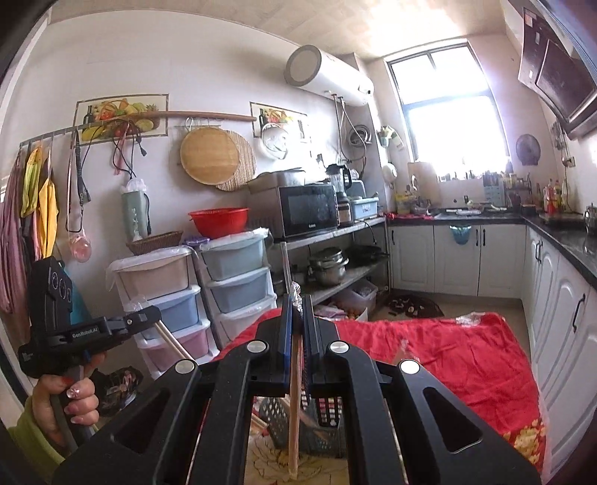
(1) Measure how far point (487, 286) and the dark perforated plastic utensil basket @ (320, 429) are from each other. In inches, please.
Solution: It comes to 72.3 in.
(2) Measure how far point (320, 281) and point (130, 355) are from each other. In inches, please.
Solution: It comes to 47.5 in.
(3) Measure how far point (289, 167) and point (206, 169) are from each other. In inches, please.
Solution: It comes to 26.5 in.
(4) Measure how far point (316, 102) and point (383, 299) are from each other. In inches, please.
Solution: It comes to 73.9 in.
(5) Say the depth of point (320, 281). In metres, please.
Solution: Roughly 1.451 m from the viewpoint.
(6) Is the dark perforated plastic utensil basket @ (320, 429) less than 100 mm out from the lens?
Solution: No.
